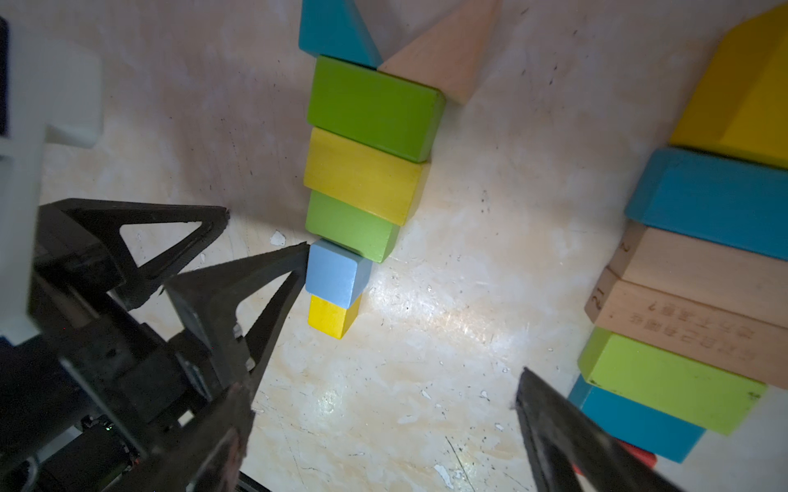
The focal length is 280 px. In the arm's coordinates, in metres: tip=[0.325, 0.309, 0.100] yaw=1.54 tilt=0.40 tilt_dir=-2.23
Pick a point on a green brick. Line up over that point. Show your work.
Green brick: at (384, 111)
Spot straight below the gripper: (430, 290)
Error right in the picture ~ -0.020 m
Error up in the picture ~ 0.094 m
Picture right, in the arm's axes = (cos(yaw), sin(yaw)) = (cos(1.54), sin(1.54)) = (0.031, 1.000)
Picture up, in the arm's axes = (-sin(yaw), cos(yaw)) = (-1.000, 0.031)
Move = error right * picture right + error up * picture up = -0.020 * (0.031, 1.000) + 0.094 * (-1.000, 0.031) = (-0.095, -0.017) m
Target = tip + move = (0.325, 0.309) + (-0.095, -0.017) = (0.230, 0.292) m
Distance to move = sqrt((-0.095)**2 + (-0.017)**2) = 0.097 m
Lined up before moving (within 0.02 m)? 0.097 >= 0.02, so no
